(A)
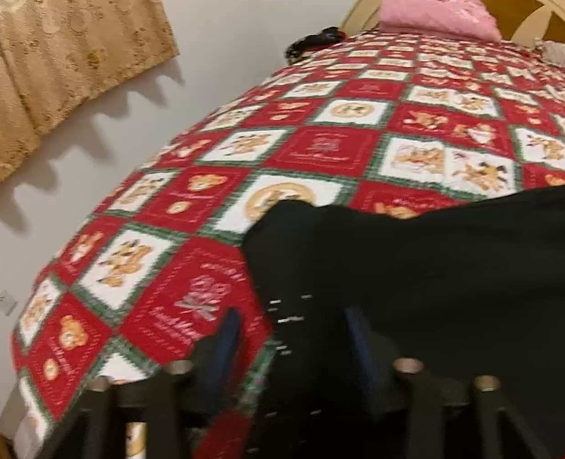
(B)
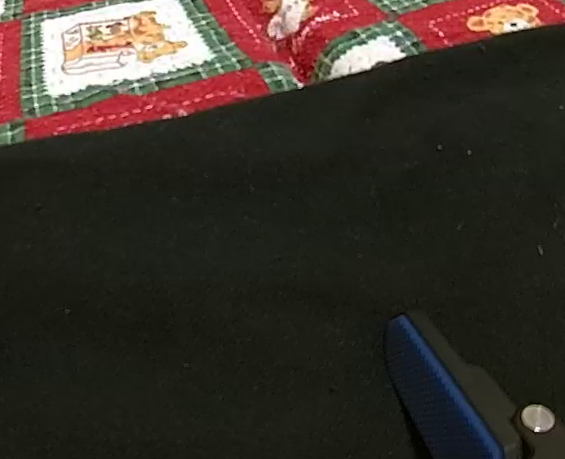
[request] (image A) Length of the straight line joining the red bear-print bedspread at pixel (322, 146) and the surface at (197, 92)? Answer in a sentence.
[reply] I'd say 114.6cm.
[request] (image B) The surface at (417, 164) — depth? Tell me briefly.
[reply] Roughly 13.4cm.
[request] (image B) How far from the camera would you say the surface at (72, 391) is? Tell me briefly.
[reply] Maybe 9.2cm.
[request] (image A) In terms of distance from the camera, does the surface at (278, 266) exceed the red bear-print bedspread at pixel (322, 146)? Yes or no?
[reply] no
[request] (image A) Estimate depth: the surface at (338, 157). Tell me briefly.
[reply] Approximately 23.8cm.
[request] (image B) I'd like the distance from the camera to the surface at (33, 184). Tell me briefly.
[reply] Close to 11.7cm.
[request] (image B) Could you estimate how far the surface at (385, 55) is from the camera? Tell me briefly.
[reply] About 17.6cm from the camera.
